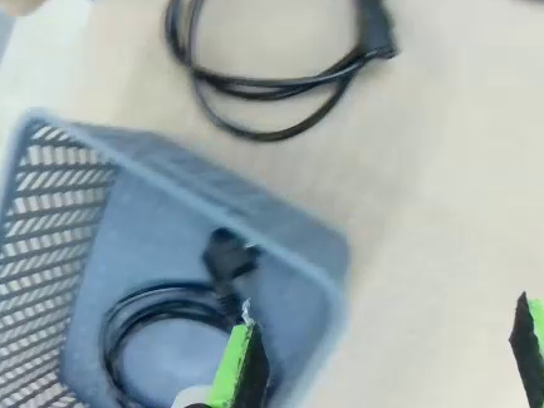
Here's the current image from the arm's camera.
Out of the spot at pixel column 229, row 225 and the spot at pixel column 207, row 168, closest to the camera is the spot at pixel column 229, row 225.
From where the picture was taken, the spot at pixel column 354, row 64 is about 29.8 centimeters away.
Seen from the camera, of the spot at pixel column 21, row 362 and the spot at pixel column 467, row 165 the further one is the spot at pixel column 21, row 362.
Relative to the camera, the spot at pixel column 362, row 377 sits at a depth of 33.7 centimeters.
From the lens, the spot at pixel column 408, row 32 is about 29.4 centimeters away.
